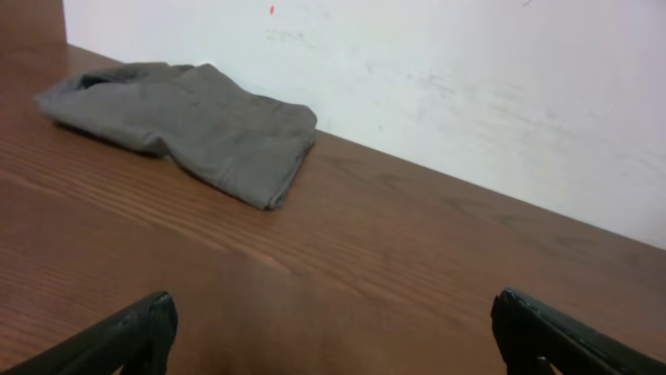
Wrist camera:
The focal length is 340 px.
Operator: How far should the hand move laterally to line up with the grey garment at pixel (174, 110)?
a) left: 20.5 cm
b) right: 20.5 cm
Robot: a
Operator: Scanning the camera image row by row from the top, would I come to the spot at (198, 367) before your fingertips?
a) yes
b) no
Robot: b
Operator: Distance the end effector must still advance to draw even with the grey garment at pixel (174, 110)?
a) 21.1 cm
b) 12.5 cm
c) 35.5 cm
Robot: c
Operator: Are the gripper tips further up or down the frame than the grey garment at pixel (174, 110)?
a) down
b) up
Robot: a
